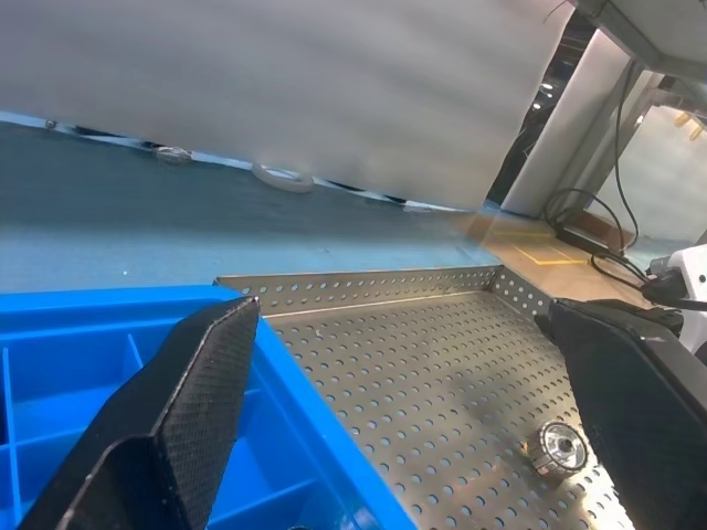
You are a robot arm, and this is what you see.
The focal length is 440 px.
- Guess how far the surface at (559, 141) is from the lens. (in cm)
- 100.8 cm
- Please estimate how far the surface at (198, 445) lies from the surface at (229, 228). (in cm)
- 41.0 cm
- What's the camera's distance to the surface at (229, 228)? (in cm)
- 46.0 cm
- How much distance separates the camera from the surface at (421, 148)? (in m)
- 0.758 m
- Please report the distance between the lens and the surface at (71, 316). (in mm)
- 205 mm
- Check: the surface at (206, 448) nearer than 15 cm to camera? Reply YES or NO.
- YES
